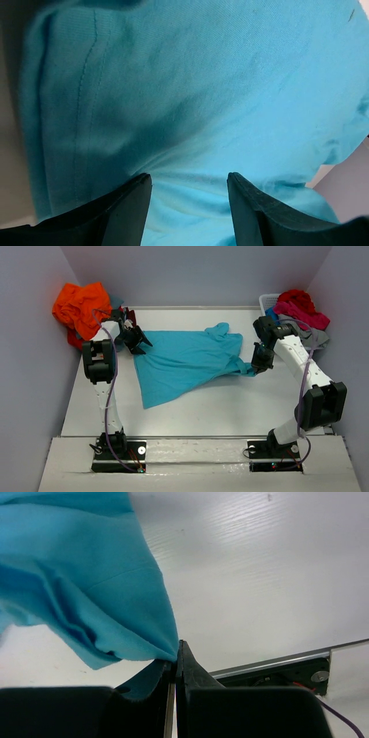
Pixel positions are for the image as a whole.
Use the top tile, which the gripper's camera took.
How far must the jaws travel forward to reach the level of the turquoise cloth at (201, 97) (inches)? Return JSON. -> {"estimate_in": 1.1}
